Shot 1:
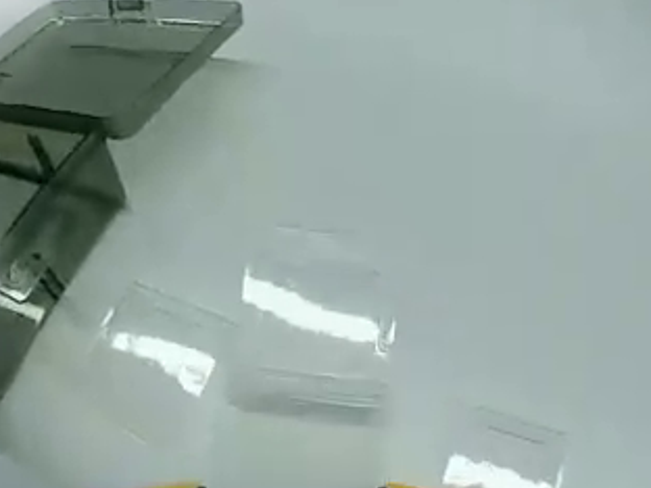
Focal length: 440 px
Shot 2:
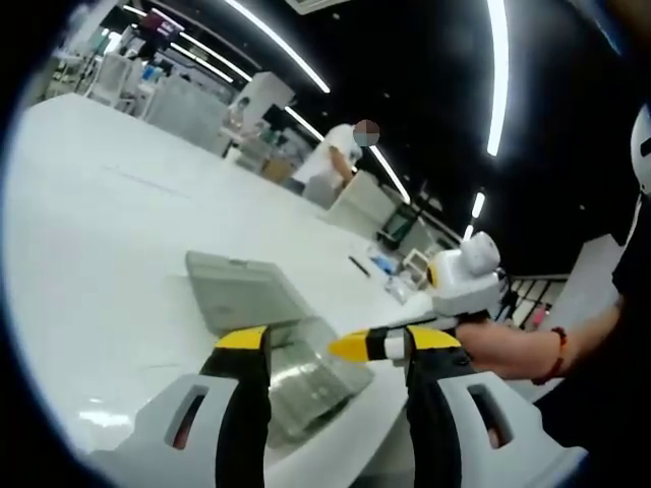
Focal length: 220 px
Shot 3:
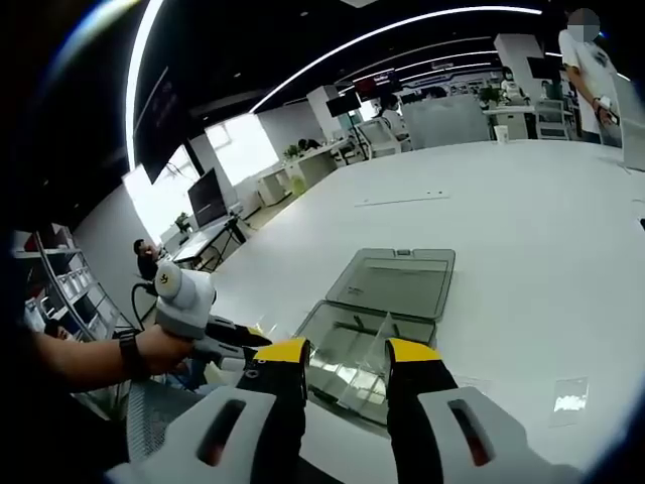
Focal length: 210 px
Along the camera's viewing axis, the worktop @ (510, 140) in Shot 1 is 23.0 centimeters out.
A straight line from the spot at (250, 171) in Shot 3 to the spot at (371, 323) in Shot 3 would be 520.5 centimeters long.
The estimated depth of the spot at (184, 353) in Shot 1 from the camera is 14.8 centimeters.
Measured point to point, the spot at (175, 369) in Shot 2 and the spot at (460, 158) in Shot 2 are 435.4 centimeters apart.
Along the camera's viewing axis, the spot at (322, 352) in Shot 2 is 27.7 centimeters out.
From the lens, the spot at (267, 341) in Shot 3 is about 30.3 centimeters away.
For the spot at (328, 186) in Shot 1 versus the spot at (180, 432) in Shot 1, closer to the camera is the spot at (180, 432) in Shot 1.
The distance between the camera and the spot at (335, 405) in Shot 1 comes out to 14.2 centimeters.
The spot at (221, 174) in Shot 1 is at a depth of 19.9 centimeters.
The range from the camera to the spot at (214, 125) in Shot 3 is 377.3 centimeters.
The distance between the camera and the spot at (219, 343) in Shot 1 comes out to 15.2 centimeters.
